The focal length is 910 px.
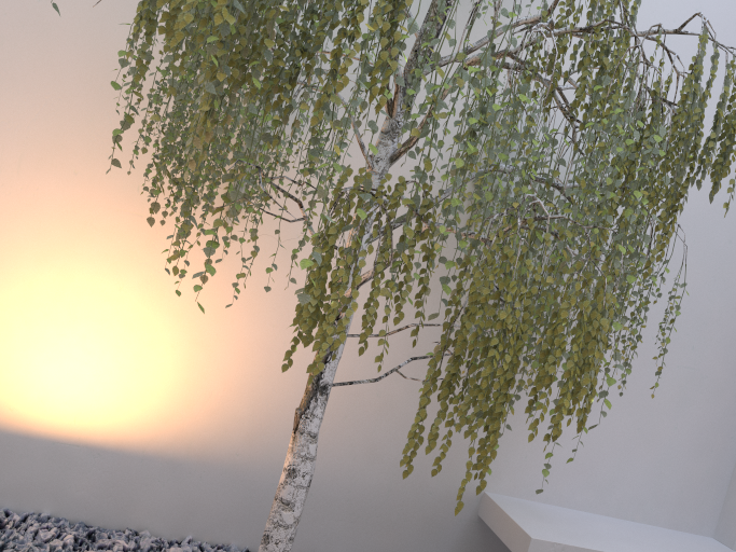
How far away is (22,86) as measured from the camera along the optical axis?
3.55 metres

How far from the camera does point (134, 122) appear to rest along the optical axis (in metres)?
3.26

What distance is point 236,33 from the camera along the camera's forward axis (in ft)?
7.79

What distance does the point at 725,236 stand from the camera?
3.91m

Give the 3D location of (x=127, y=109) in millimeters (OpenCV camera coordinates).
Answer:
(-846, -581, 3594)

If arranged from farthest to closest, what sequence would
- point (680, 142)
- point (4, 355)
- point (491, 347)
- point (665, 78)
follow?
point (665, 78)
point (4, 355)
point (680, 142)
point (491, 347)

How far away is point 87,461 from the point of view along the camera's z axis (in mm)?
3597

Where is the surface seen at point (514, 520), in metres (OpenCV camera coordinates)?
(0.56, 0.93, 3.34)

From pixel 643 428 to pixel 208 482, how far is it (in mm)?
1842

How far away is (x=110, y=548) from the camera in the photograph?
3367mm

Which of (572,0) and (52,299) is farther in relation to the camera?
(52,299)

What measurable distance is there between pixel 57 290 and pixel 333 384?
3.59ft

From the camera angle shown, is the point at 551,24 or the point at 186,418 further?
the point at 186,418

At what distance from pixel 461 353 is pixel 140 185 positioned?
1737 millimetres

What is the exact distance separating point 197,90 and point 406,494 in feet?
5.87

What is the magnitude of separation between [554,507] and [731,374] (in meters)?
1.03

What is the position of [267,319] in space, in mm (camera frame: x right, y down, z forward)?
(-376, 176, 3668)

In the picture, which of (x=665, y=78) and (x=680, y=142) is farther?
(x=665, y=78)

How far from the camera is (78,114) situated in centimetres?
358

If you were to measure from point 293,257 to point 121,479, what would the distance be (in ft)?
4.55

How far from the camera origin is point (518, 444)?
12.5ft

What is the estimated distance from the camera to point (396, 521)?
375 centimetres

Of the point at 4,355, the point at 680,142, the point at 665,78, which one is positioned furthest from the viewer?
the point at 665,78
